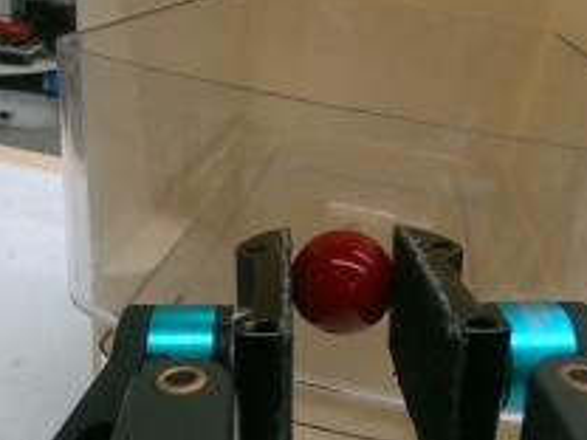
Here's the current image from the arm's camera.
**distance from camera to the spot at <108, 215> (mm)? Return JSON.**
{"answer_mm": 147}

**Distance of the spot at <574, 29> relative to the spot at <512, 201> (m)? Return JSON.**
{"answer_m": 0.130}

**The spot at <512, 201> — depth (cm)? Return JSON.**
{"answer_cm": 12.5}

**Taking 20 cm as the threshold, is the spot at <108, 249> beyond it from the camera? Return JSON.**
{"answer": false}

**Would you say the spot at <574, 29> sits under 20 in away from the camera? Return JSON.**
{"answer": true}

